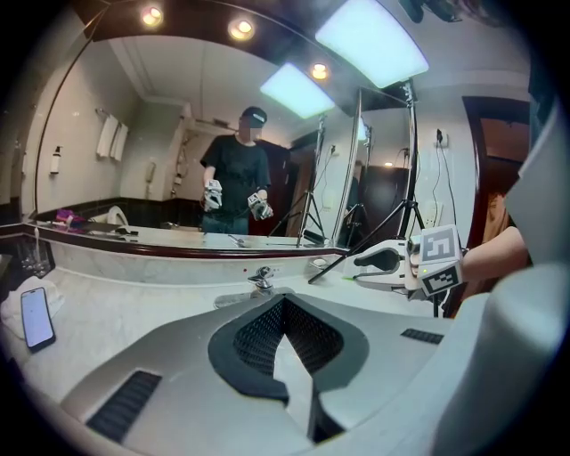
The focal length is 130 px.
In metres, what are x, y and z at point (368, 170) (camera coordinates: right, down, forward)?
(0.612, -0.399, 0.826)

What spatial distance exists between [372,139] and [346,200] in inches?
20.36

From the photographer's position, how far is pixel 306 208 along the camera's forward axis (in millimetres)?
813

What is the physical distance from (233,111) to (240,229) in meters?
1.620

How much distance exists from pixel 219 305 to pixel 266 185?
96.5 centimetres

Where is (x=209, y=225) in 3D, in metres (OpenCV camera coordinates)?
(-0.558, -0.003, 0.955)

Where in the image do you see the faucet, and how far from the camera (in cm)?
(261, 280), 35.6 cm

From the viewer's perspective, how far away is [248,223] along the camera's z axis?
1176 mm

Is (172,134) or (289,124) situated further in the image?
(289,124)

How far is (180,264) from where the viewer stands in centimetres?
33.2

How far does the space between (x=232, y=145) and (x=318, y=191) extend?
2.589 ft

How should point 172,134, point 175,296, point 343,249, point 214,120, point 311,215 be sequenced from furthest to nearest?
point 214,120, point 172,134, point 311,215, point 343,249, point 175,296

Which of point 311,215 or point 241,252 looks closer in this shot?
point 241,252

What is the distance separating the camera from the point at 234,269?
42.2cm

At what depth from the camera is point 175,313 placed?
24.8cm

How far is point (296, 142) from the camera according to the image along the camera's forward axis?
1831 mm

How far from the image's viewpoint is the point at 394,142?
0.689 metres

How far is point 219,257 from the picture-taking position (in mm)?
385
